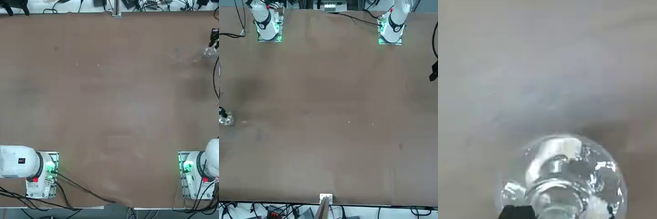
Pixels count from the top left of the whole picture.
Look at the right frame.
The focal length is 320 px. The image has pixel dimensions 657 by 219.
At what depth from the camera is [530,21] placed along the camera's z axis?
0.975 feet

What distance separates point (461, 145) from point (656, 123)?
182 mm

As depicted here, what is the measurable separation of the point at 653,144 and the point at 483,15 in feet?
0.64

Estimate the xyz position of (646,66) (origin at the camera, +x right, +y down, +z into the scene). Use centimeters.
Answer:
(9.1, -3.9, 29.1)

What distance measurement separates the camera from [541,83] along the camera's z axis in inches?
11.78

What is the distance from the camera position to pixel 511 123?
0.994ft

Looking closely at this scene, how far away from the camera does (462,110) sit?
306mm

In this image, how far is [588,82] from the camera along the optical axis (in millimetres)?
296

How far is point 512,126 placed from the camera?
0.995ft

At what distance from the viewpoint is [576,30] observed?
29.4 cm

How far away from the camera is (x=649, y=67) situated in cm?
29.0

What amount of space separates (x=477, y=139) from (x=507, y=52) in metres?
0.09

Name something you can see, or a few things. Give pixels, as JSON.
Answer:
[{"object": "alcohol lamp", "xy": [563, 183]}]

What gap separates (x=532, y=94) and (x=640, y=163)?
0.391ft

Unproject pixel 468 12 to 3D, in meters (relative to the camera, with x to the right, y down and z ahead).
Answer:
(-0.070, -0.088, 0.302)
